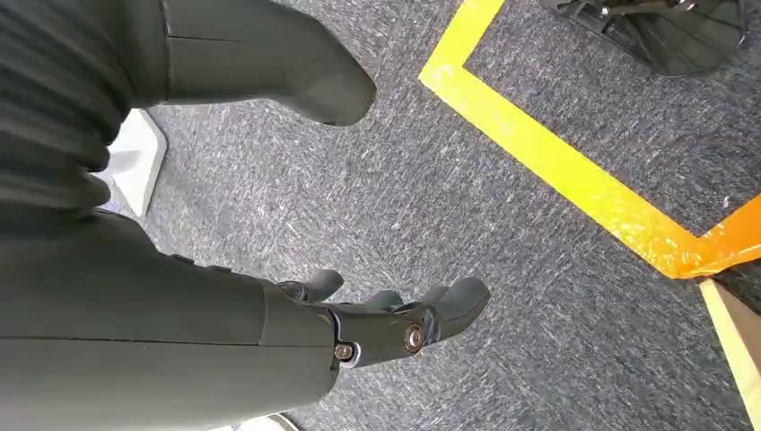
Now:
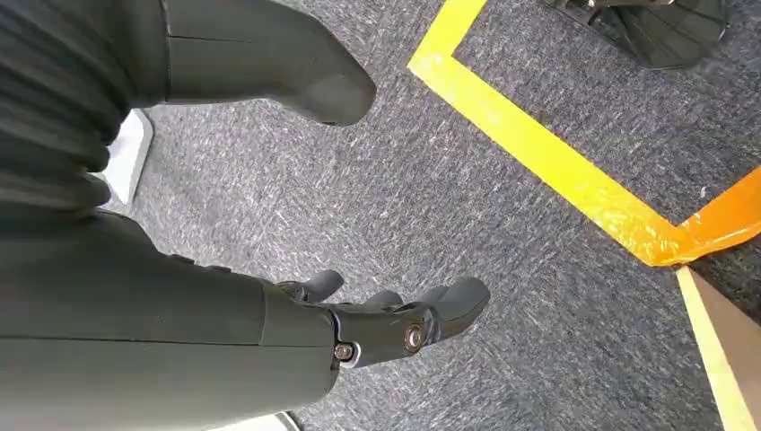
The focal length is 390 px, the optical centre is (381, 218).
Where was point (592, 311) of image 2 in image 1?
[611, 325]
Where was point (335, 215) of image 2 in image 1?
[346, 227]
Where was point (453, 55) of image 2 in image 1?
[464, 65]
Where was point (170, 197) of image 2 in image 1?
[182, 209]
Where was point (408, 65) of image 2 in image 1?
[419, 77]
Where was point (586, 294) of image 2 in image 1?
[604, 307]
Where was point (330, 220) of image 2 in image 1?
[341, 232]
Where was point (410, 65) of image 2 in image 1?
[421, 77]
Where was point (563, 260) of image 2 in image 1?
[579, 273]
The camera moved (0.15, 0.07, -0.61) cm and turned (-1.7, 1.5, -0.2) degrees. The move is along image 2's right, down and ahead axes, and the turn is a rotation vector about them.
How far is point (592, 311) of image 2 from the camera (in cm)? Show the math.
Same point in image 1: (611, 325)
Lens distortion: small
Corrected for the turn = (611, 325) rotated by (1.7, -1.5, 0.2) degrees = (595, 312)
Shift in x = 595 - 592 = 3 px, too small to triangulate
Estimated depth: about 57.1 cm
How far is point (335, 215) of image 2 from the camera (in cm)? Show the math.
Same point in image 1: (346, 227)
Lens distortion: small
Corrected for the turn = (346, 227) rotated by (1.7, -1.5, 0.2) degrees = (336, 215)
Shift in x = 336 - 335 = 1 px, too small to triangulate
Estimated depth: about 80.5 cm
